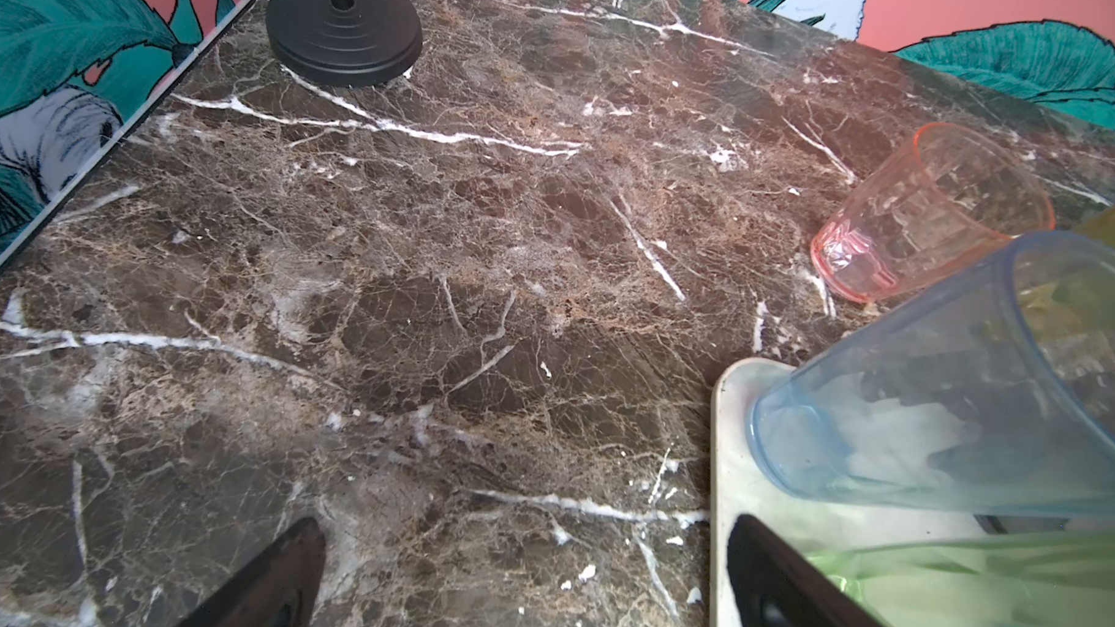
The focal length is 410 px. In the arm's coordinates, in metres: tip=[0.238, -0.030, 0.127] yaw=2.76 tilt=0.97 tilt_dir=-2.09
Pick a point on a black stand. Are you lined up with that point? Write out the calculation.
Black stand: pixel (343, 22)
Spot straight below the gripper: (472, 540)
Gap right in the image: about -0.109 m
Gap up in the image: about 0.318 m
Image right, in the arm's axes = (cos(yaw), sin(yaw)) = (cos(2.76), sin(2.76)) = (-0.928, 0.372)
Image up, in the arm's axes = (-sin(yaw), cos(yaw)) = (-0.372, -0.928)
Move = gap right * image right + gap up * image up = -0.109 * (-0.928, 0.372) + 0.318 * (-0.372, -0.928) = (-0.017, -0.336) m
Target = tip + move = (0.238, -0.030) + (-0.017, -0.336) = (0.221, -0.366) m
Length of the move = sqrt((-0.017)^2 + (-0.336)^2) = 0.336 m
Lined up (within 0.02 m)? 0.336 >= 0.02, so no
